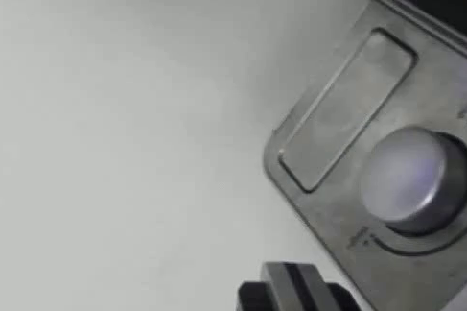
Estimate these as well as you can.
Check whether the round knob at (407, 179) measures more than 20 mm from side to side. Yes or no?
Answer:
Yes.
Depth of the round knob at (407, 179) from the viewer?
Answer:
195 mm.
